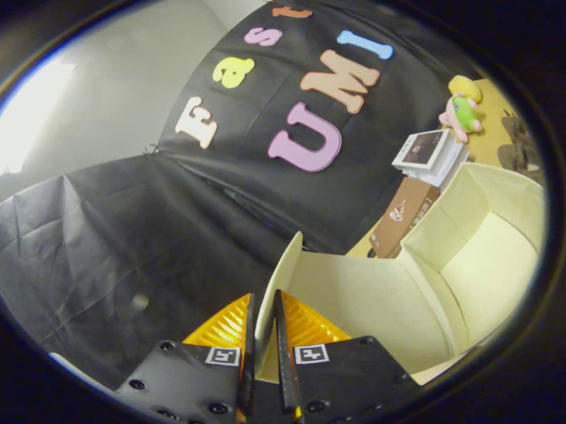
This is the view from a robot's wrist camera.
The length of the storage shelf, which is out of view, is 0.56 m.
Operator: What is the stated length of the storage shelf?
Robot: The stated length of the storage shelf is 0.56 m.
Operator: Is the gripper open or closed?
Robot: The gripper is nearly closed, with only a narrow gap between its fingers.
Operator: What is the distance between the brown carton seen at [404, 218] and the spot at [184, 173], measured point to point?
Robot: About 112.4 centimeters apart.
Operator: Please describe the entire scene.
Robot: A gripper with black and yellow-orange fingers is seen at the bottom of a fisheye view, in front of a cream-coloured open container with compartments. Behind it, a black sheet carries colourful letters that read "Fast UMI". To the right are a brown box, white boxes and a pink and green soft toy, while a bright light is visible at the upper left.
Operator: What's the front-to-back distance from the spot at [280, 129] to the spot at [184, 173], relative to the camera?
Robot: Roughly 16.7 centimeters.
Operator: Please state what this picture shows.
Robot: The picture shows a wide-angle view from a gripper positioned at a cream-coloured, open container, with colourful letters on a black backdrop behind it.
Operator: How far is the brown carton seen at [404, 218] from me, looking through this camera?
Robot: Its depth is about 49.9 centimeters.
